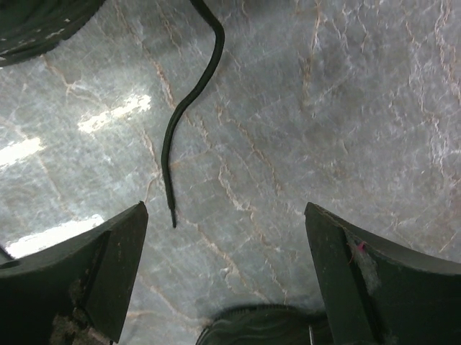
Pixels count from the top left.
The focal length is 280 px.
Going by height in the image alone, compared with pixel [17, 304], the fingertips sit higher.
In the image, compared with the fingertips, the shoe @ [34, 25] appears higher.
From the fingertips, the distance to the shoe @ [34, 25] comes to 112 millimetres.
